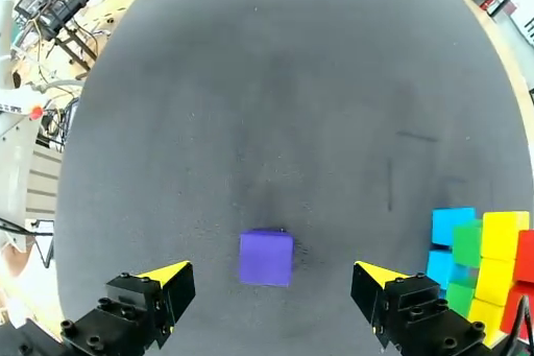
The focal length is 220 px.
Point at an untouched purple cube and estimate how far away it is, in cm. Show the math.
Location: (266, 259)
Opposite edges: (239, 258), (292, 258)
Size in the image = 292 − 239 = 53 px
Actual size ≈ 3.0 cm
Depth = focal length × actual size ÷ size in the image = 220 × 3.0 ÷ 53 = 12.5 cm
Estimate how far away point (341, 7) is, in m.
0.19
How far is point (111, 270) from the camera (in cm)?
14.2
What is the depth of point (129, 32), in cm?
17.4
